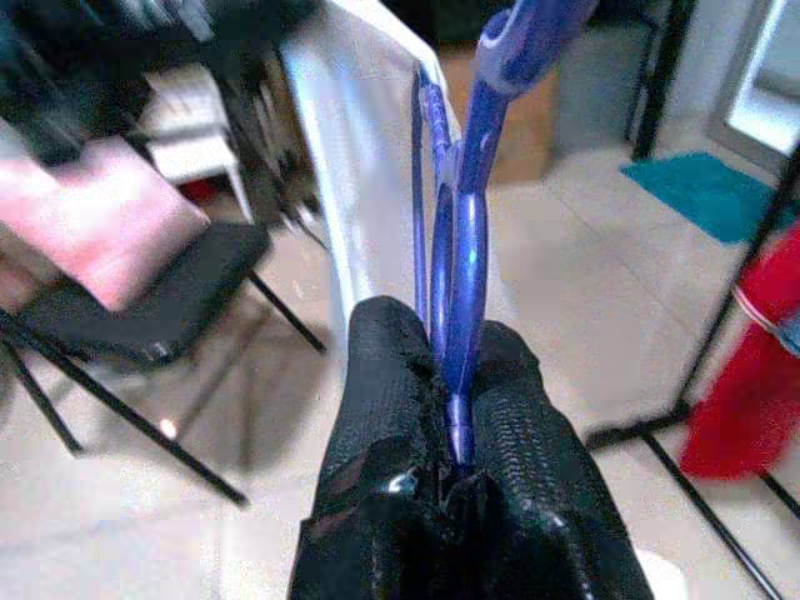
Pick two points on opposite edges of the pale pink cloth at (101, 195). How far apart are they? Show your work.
Real size ~ 22.6 cm
Edges: (48, 256), (137, 155)
Apparent size = sqrt((137 - 48)**2 + (256 - 155)**2) = 135 px
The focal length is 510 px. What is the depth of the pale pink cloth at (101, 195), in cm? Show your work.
Depth = focal length * real size / apparent size = 510 * 22.6 / 135 = 85.4 cm
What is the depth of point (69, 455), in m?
1.081
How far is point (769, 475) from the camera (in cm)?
91.5
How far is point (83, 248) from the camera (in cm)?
82.4
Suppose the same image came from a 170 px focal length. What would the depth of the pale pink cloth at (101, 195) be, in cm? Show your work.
Depth = focal length * real size / apparent size = 170 * 22.6 / 135 = 28.5 cm
